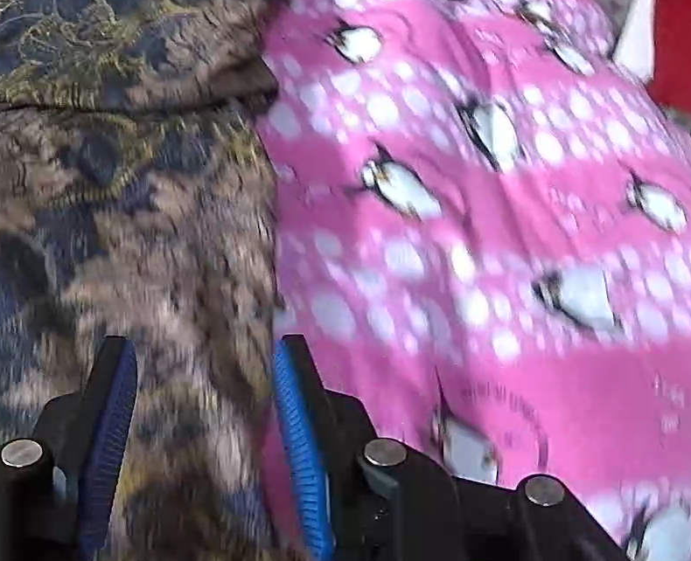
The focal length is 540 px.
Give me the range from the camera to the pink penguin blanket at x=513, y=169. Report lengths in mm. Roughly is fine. 329 millimetres
